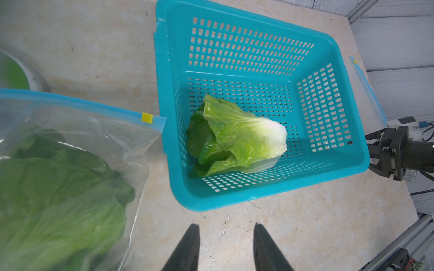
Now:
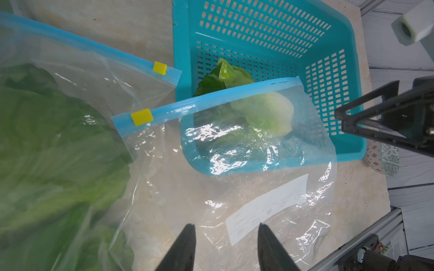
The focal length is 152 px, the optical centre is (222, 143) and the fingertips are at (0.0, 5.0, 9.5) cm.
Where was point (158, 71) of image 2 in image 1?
[145, 120]
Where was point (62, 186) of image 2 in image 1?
[64, 237]
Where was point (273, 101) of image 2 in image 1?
[260, 128]
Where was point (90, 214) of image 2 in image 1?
[89, 260]
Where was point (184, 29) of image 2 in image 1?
[167, 78]
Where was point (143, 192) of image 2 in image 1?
[144, 228]
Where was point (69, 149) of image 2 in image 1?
[68, 204]
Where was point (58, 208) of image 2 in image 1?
[61, 257]
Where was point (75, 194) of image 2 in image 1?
[76, 242]
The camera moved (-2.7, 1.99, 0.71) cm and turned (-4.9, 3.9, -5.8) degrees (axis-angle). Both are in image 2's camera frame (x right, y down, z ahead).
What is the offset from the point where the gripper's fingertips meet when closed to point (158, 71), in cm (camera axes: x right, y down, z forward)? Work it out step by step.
Same point in image 1: (145, 120)
Lens distortion: small, but non-square pixels can throw off triangulation
Depth by eye: about 14.0 cm
Right of the camera: about -6.0 cm
Down from the camera: about -6.3 cm
Offset = (right, down, depth) - fingertips = (-6.0, -6.3, 14.0) - (0.0, 5.0, 9.5) = (-6.0, -11.3, 4.5) cm
Between the fingers? no
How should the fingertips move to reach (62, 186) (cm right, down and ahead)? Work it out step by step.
Same point in image 1: (64, 237)
Lens distortion: small, but non-square pixels can throw off triangulation
Depth by eye: about 12.4 cm
Right of the camera: about -13.1 cm
Down from the camera: about 3.3 cm
Offset = (right, down, depth) - fingertips = (-13.1, 3.3, 12.4) - (0.0, 5.0, 9.5) = (-13.1, -1.7, 2.9) cm
Between the fingers? no
